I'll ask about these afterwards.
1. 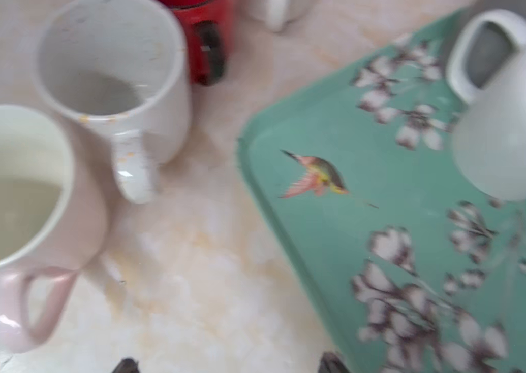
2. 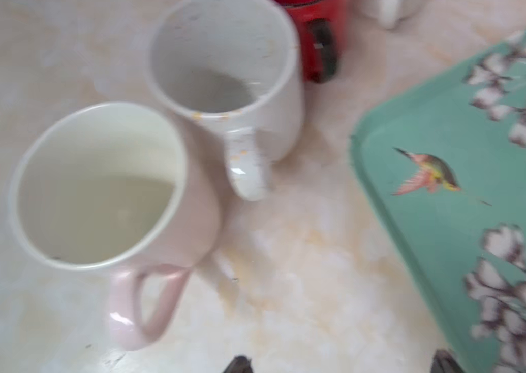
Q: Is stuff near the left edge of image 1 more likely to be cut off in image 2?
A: No
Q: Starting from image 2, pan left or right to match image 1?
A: Right
